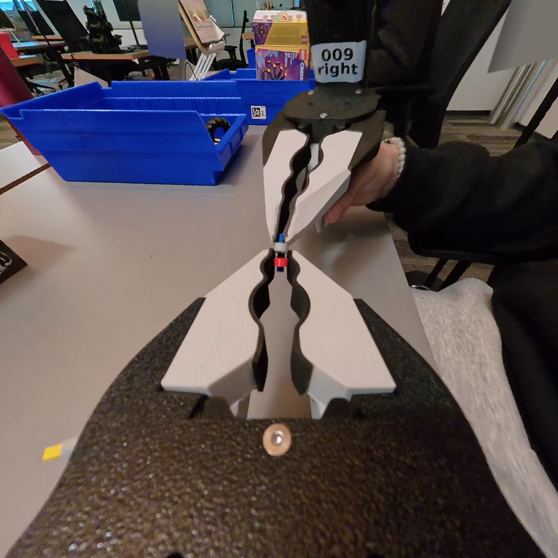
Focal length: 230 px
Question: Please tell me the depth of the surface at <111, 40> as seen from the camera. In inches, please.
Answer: It's roughly 92.1 in from the lens.

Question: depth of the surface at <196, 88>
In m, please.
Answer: 0.440 m, roughly.

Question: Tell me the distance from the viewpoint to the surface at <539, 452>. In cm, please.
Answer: 16.7 cm, roughly.

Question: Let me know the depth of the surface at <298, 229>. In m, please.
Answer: The surface at <298, 229> sits about 0.143 m away.

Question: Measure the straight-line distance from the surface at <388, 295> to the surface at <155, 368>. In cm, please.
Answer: Best guess: 20.7 cm.

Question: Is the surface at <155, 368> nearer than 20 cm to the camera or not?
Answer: yes

